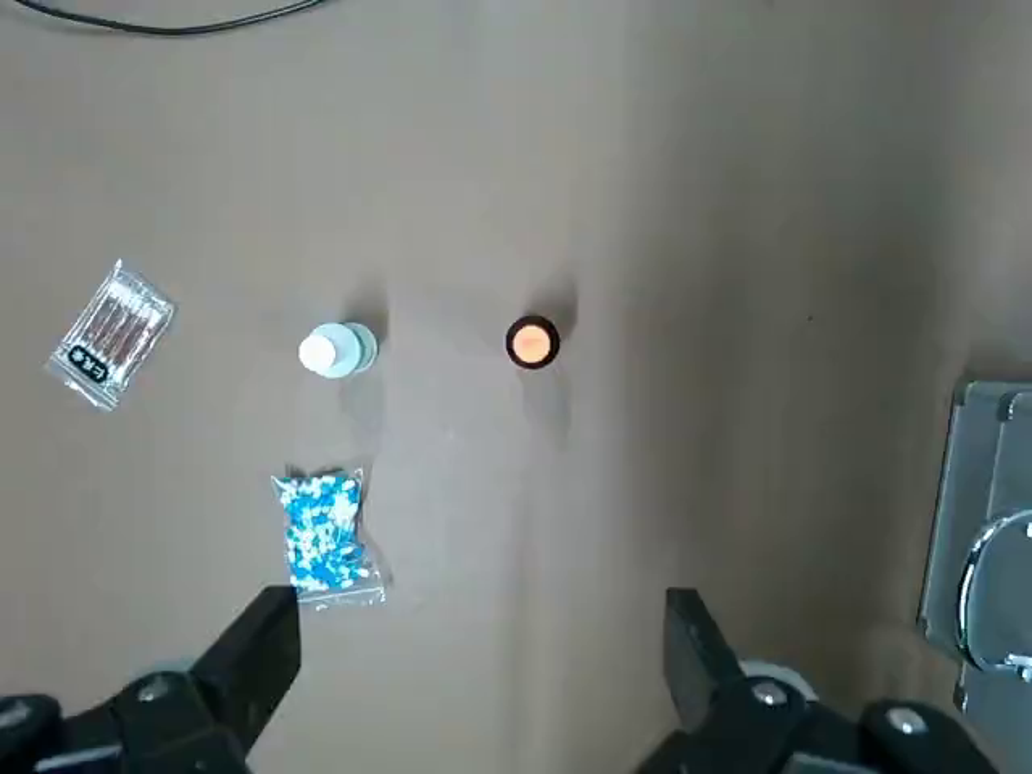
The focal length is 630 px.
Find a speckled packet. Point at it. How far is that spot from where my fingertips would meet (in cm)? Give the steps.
Where the fingertips would meet: pixel (485, 598), depth ≈ 15.6 cm
Speckled packet: pixel (116, 331), depth ≈ 60.0 cm
Forward = object depth − fingertip depth = 60.0 − 15.6 = 44.4 cm
Right of the fingertips ≈ -38.0 cm
Down from the fingertips ≈ -11.3 cm
Straight-line distance = √(forward² + right² + down²) = √(44.4² + (-38.0)² + (-11.3)²) = 59.5 cm
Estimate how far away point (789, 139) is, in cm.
55.0
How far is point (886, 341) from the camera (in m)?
0.564
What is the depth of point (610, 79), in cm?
55.2
